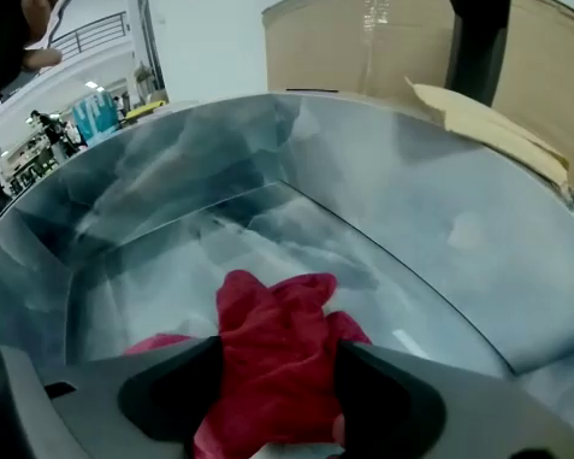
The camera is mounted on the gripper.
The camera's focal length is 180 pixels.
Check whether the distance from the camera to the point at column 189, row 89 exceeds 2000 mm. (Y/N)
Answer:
N
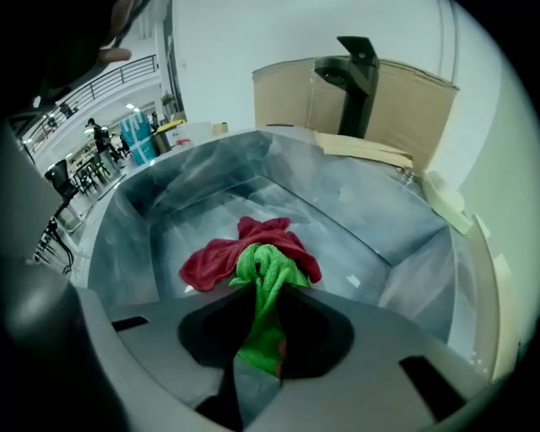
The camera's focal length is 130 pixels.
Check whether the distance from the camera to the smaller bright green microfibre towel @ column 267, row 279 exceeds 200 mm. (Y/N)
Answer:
N
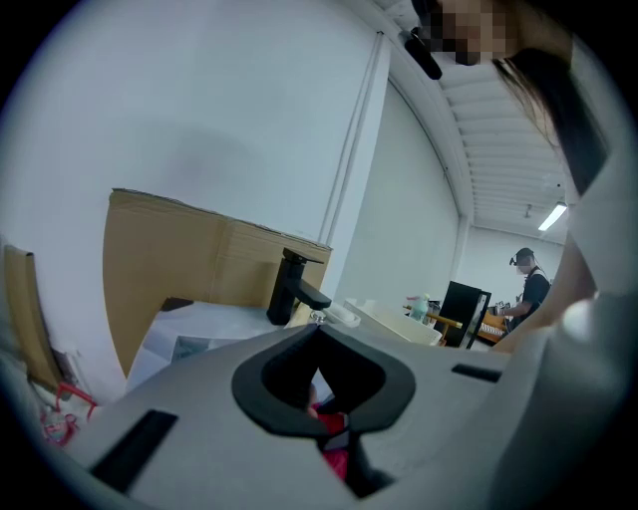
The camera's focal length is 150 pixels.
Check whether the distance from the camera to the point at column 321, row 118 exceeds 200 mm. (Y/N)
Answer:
Y
